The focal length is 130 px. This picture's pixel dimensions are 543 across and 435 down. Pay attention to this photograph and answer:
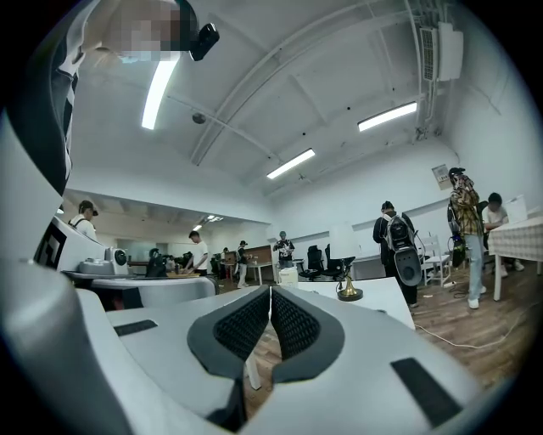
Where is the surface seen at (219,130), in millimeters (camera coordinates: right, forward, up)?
(-1035, 2130, 1727)

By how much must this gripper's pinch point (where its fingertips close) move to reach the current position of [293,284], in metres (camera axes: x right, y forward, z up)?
(0.115, 0.475, -0.270)

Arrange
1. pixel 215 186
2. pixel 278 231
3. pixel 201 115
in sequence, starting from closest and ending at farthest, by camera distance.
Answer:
pixel 201 115, pixel 215 186, pixel 278 231

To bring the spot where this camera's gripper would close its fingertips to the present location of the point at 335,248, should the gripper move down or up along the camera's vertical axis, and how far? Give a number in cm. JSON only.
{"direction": "down", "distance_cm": 8.8}

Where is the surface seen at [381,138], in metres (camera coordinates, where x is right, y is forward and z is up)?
(2.627, 2.217, 1.902)

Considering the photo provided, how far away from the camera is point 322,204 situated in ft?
11.59

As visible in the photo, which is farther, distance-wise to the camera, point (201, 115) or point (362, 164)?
point (362, 164)

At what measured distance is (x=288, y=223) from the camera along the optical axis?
4.29 meters

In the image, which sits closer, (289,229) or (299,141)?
(299,141)

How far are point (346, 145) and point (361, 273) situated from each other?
3.20 meters

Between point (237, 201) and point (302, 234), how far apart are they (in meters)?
2.19

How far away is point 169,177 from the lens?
7.561ft

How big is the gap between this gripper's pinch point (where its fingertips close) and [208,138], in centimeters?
314.8

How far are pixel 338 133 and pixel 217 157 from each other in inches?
115.00

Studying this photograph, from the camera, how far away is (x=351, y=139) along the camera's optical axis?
8.067 ft

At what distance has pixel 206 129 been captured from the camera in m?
2.05

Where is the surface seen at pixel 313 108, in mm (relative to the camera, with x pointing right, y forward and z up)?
(768, 1877, 2028)

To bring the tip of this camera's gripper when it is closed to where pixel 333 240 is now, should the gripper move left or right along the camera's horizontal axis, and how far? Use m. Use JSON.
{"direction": "right", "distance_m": 0.300}

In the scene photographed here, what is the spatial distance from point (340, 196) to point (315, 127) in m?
1.86

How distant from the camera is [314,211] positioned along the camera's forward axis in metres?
3.69

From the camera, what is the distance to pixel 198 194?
277.5 centimetres

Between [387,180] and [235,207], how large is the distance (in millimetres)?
3973

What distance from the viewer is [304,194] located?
396.5 cm

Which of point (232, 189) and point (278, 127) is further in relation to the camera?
point (232, 189)

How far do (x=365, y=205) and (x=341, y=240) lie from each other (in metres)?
3.01

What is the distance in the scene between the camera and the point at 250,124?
2.18 metres

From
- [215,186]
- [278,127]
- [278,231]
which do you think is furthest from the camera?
[278,231]
